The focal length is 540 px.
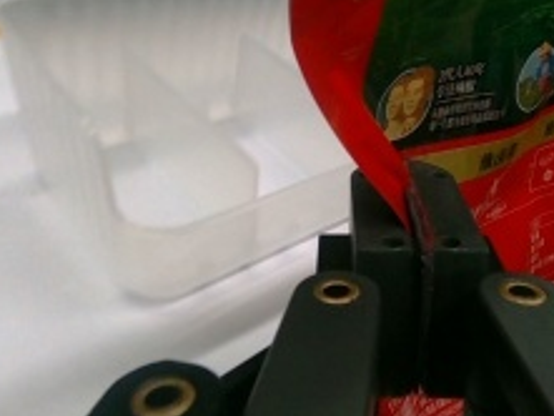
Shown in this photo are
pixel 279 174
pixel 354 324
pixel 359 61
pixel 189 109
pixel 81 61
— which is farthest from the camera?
pixel 279 174

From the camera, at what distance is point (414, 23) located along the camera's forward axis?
0.292ft

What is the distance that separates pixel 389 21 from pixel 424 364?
5.5 cm

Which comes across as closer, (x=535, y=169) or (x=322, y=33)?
(x=322, y=33)

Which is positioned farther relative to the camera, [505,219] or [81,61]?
[81,61]

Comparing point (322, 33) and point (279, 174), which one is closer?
point (322, 33)

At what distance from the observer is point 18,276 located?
25.2 centimetres

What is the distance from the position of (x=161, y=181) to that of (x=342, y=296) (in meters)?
0.256

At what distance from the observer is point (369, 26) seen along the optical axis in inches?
3.38

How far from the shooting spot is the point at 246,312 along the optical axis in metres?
0.254

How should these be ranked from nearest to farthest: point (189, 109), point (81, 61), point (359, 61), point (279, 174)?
point (359, 61)
point (189, 109)
point (81, 61)
point (279, 174)

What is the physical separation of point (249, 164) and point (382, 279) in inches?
6.42

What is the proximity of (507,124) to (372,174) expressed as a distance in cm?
4.4

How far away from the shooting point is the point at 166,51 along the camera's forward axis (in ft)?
1.068

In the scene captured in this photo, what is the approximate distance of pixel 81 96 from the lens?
1.012 feet

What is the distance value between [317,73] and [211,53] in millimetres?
275

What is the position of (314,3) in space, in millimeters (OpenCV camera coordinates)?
(6, -31, 80)

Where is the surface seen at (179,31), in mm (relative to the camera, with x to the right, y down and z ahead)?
(-57, -105, 324)

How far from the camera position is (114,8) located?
0.961 feet

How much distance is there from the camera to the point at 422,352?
0.260 feet

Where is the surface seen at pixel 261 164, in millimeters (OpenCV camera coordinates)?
(-8, -28, 343)

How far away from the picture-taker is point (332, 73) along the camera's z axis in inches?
3.37

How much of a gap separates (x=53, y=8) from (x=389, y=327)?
0.259 m
